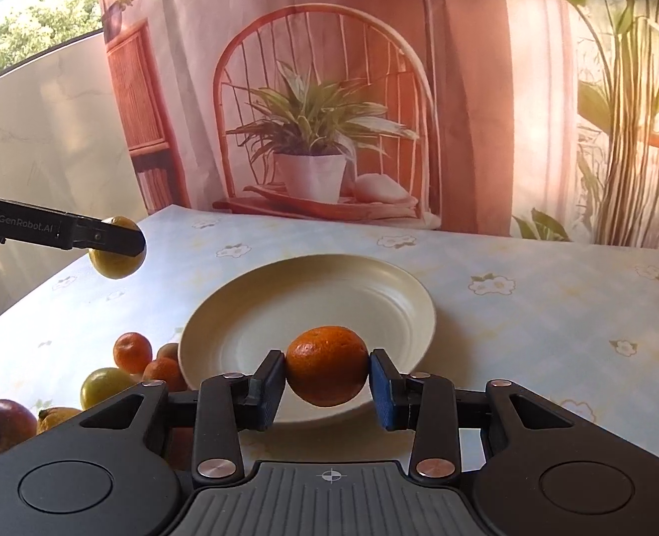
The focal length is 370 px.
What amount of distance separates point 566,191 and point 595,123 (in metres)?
0.11

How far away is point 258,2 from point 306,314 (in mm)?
501

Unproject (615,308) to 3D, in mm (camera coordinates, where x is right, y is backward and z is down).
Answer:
(258, -261, 35)

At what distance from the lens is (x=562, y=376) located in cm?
21.6

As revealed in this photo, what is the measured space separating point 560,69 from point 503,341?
37.1 centimetres

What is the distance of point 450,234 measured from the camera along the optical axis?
0.43 m

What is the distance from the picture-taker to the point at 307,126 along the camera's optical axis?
22.46 inches

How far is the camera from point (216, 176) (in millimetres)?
727

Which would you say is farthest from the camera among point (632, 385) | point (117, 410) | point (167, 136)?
point (167, 136)

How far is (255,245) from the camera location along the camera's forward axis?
1.535 feet

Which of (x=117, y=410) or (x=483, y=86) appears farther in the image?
(x=483, y=86)

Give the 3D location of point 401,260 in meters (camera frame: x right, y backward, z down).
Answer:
(0.076, -0.390, -0.008)

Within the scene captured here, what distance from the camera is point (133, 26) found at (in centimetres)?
58.9

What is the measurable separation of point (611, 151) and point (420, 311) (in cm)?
37.9

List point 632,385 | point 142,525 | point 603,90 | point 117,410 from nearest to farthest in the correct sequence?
1. point 142,525
2. point 117,410
3. point 632,385
4. point 603,90

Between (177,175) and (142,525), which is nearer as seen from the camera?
(142,525)

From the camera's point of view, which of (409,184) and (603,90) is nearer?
(603,90)

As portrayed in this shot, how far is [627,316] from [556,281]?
3.27 inches

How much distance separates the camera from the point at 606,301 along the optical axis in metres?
0.27

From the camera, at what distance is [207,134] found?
67.7cm

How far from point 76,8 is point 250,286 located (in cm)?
656.2

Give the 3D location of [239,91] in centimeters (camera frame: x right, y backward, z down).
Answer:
(-15.8, -58.9, -31.1)

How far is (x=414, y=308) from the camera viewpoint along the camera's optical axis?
0.28 metres
